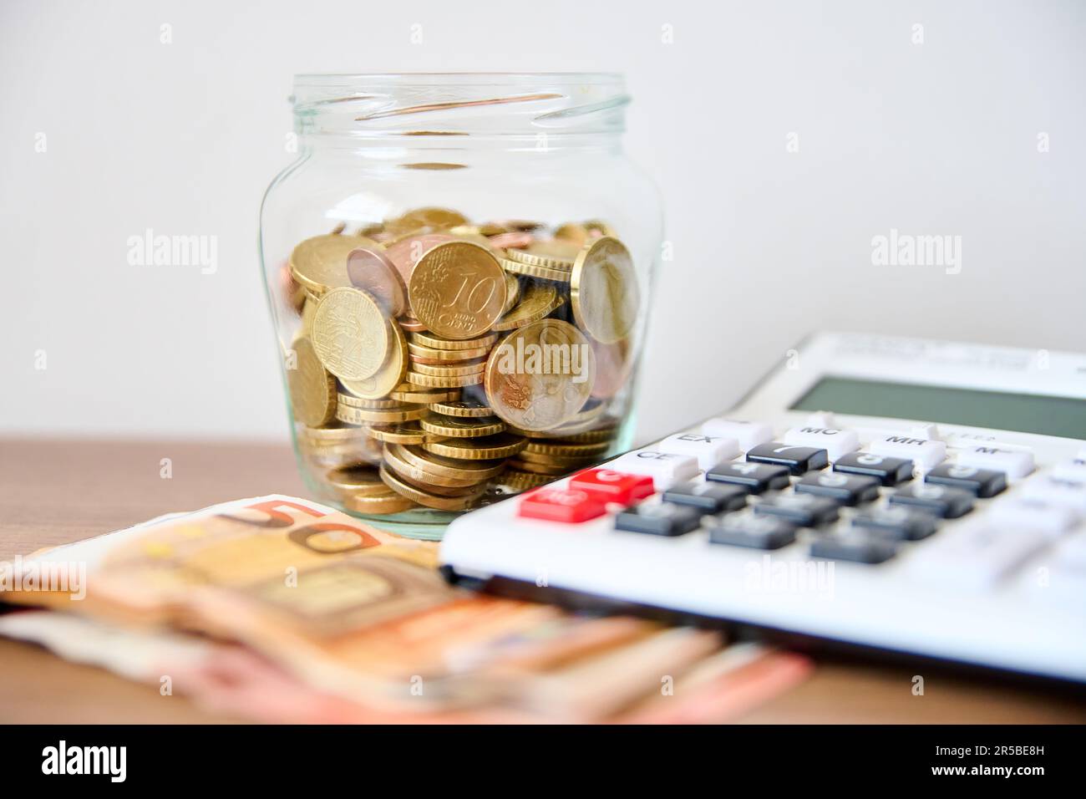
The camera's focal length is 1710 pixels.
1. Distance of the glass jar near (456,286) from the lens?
roughly 34.7 cm
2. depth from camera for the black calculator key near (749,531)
roughly 29.1 cm
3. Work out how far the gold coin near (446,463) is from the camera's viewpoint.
roughly 35.0 cm
